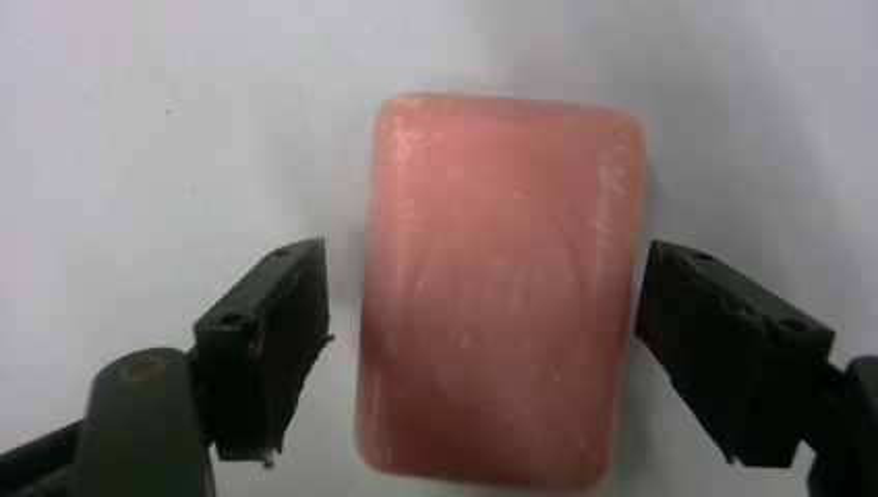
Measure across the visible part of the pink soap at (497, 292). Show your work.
True size ~ 5.1 cm
Endpoints: (366, 282), (628, 302)
Size in pixels = sqrt((628 - 366)**2 + (302 - 282)**2) = 263 px
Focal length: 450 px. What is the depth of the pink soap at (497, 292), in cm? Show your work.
Depth = focal length * true size / size in pixels = 450 * 5.1 / 263 = 8.7 cm
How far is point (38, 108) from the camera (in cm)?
11.5
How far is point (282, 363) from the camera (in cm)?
7.0
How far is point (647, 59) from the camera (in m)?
0.109
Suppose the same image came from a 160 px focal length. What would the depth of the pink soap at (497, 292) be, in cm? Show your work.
Depth = focal length * true size / size in pixels = 160 * 5.1 / 263 = 3.1 cm
